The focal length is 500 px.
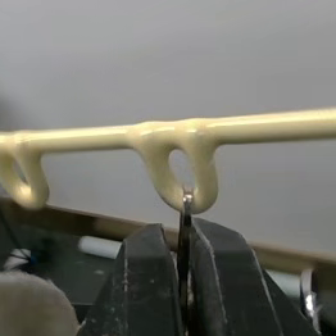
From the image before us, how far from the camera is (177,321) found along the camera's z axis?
6.6cm

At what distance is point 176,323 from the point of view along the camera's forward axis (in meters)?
0.065

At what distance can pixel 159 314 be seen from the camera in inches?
2.61

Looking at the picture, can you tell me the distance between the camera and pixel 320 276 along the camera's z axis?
1065 millimetres

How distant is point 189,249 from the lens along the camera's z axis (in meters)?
0.091

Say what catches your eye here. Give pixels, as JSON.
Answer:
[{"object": "metal clip", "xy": [182, 223]}]
